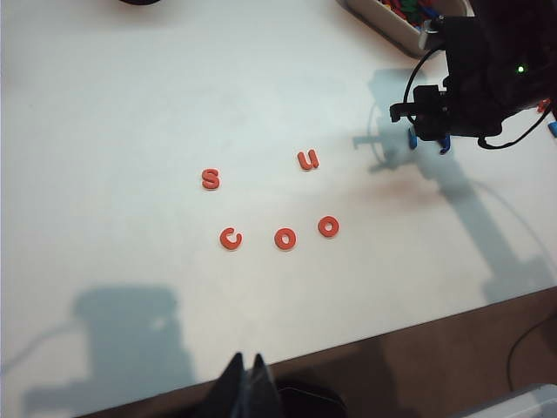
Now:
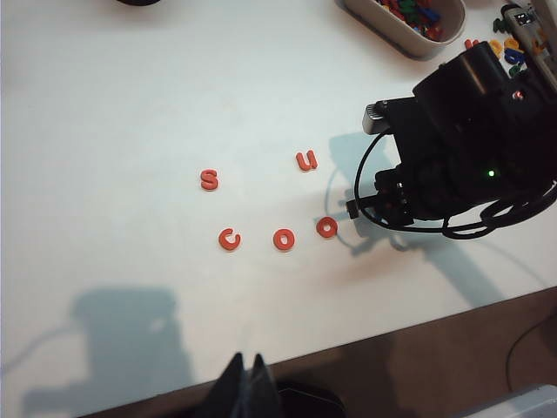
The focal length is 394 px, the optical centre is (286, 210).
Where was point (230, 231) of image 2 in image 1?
[231, 230]
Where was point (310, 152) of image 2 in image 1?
[311, 152]
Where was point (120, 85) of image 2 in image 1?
[121, 84]
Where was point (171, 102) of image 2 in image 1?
[171, 101]
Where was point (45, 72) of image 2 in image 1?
[46, 71]
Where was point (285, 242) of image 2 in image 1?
[286, 241]
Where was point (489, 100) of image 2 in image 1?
moved
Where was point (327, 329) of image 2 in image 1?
[328, 329]
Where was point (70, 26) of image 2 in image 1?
[71, 25]
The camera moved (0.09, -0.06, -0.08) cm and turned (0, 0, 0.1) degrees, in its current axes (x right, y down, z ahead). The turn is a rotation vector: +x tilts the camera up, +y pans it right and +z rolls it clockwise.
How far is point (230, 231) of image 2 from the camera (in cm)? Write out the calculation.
In image 1: (231, 230)
Lens distortion: small
Without the rotation = (231, 230) rotated by (0, 0, -0.1) degrees = (231, 230)
Parallax in x = 231 - 230 = 1 px, too small to triangulate
Depth by eye ≈ 44.6 cm
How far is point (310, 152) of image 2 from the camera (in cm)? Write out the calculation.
In image 1: (311, 152)
Lens distortion: small
Without the rotation = (311, 152) rotated by (0, 0, -0.1) degrees = (311, 152)
Parallax in x = 311 - 310 = 1 px, too small to triangulate
Depth by eye ≈ 49.5 cm
